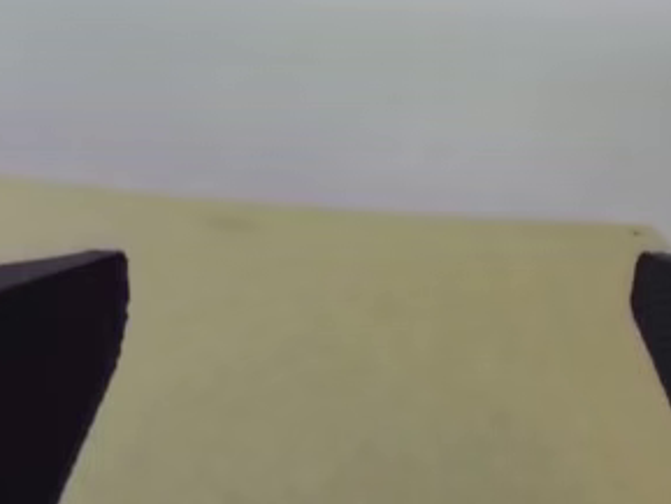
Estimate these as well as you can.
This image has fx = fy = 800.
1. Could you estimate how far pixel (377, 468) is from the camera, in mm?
315mm.
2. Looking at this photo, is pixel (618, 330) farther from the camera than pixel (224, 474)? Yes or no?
Yes.
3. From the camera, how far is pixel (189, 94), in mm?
622mm.
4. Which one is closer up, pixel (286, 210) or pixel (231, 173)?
Pixel (286, 210).
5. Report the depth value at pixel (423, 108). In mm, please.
631mm.
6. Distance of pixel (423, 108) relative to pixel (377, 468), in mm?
380mm.
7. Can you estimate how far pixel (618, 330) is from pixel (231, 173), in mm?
347mm.
